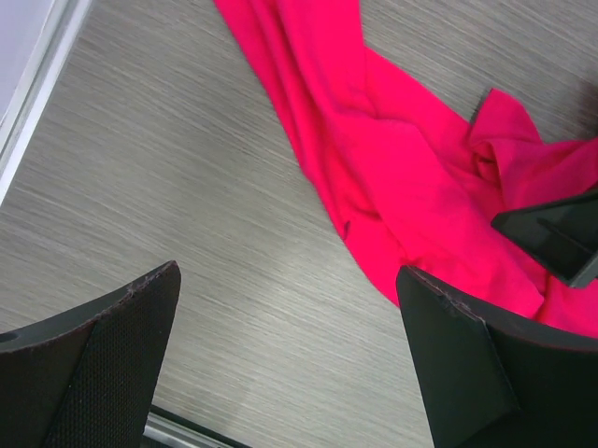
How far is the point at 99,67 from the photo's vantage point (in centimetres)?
32.4

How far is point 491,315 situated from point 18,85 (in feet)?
1.325

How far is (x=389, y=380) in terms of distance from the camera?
14.11 inches

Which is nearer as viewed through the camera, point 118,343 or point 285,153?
point 118,343

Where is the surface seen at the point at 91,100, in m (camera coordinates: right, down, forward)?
(-0.187, -0.113, 0.325)

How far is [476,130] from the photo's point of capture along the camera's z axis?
13.25 inches

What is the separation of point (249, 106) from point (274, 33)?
0.065 m

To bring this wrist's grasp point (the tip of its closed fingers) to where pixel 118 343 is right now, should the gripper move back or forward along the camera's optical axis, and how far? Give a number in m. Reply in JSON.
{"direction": "back", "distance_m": 0.054}

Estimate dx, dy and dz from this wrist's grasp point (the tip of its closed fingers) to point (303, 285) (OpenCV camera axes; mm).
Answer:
(6, 38, 198)

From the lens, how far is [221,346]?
34.8 cm

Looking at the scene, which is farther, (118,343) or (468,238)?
(468,238)

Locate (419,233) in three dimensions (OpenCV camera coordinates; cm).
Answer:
(11.0, 0.7, 33.8)

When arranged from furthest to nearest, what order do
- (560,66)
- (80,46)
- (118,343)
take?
(560,66)
(80,46)
(118,343)

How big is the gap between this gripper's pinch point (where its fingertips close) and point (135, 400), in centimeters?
7.0

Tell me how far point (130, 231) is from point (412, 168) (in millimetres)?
262

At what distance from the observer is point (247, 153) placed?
336 millimetres

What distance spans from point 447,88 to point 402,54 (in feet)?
0.172

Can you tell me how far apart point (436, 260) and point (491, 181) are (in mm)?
89

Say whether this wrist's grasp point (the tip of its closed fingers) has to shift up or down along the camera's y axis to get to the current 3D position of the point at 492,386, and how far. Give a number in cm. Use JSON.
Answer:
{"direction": "down", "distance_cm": 1.7}

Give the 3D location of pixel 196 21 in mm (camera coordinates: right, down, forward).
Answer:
(-92, -183, 325)

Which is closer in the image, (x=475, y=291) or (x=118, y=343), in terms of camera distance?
(x=118, y=343)

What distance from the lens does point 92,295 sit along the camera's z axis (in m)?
0.338

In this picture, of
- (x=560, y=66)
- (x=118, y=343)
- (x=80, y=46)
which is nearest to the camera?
(x=118, y=343)

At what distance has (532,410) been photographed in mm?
67

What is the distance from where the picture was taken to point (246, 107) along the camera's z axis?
333mm

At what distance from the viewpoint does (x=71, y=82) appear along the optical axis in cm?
32.4

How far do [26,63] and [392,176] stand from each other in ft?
1.109
